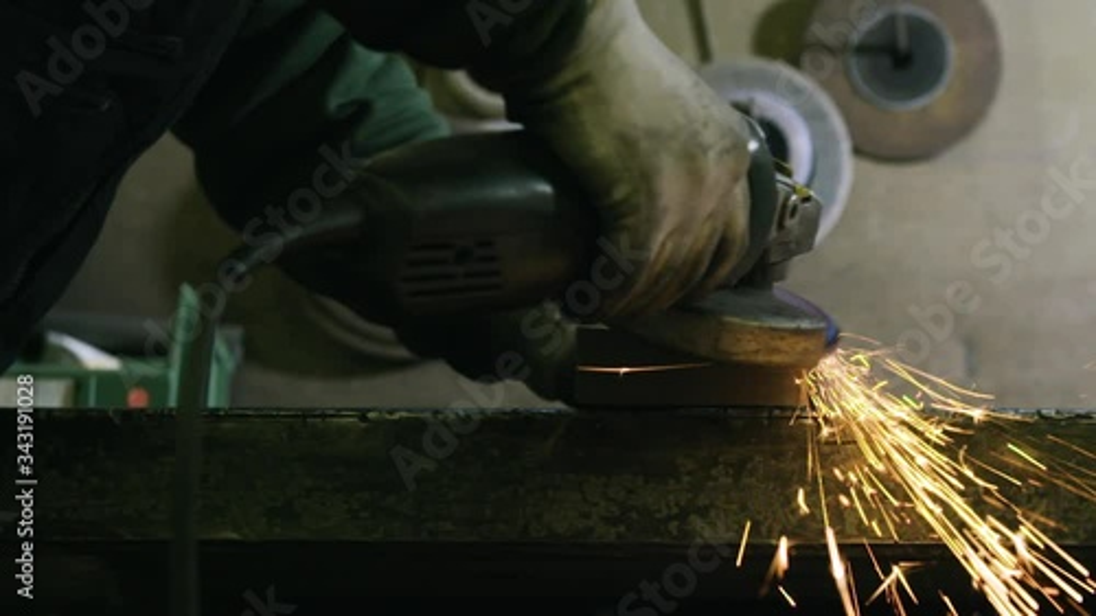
the angle grinder distance from viewpoint (centimetres): 104.7
viewer distance to the grinder body (centimetres): 102.1
farther item, the surface at (x=329, y=154) vs the surface at (x=779, y=360): surface at (x=329, y=154)
the surface at (x=706, y=158) depth from viewpoint (centimetres): 104.6
the surface at (x=560, y=88) range from camera (centimetres): 101.1
distance from the grinder body at (x=503, y=224) to the surface at (x=779, y=360) (centimetres): 20.0
